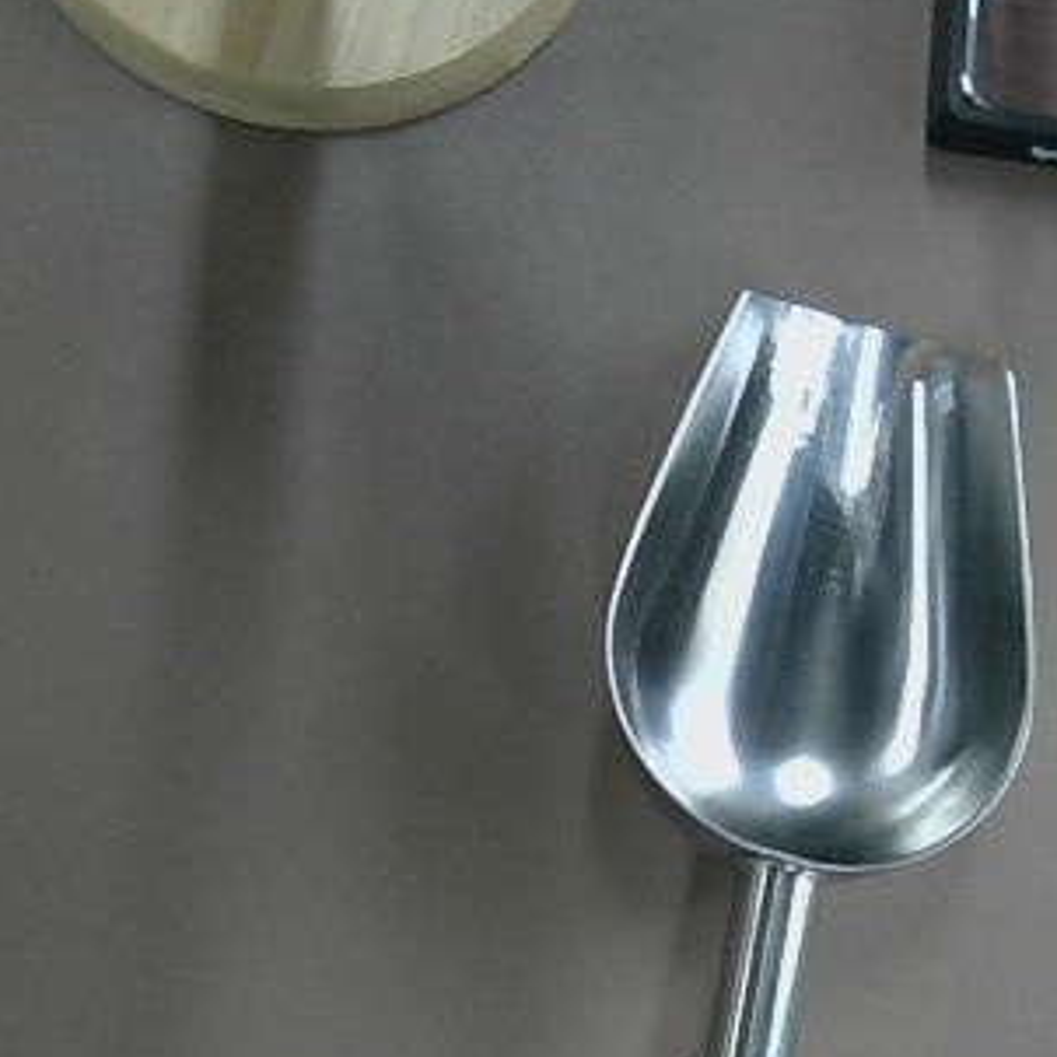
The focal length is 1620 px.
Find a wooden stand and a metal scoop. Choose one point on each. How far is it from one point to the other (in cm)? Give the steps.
Wooden stand: pixel (285, 26), depth ≈ 38.1 cm
Metal scoop: pixel (820, 621), depth ≈ 37.4 cm
Gap in the image plane ≈ 18.9 cm
Depth gap = 38.1 - 37.4 = 0.7 cm
Total distance = sqrt(gap in the image plane^2 + depth gap^2) = sqrt(18.9^2 + 0.7^2) = 18.9 cm
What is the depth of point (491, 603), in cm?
38.5
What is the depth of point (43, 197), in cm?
37.8
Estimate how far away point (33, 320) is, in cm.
37.5
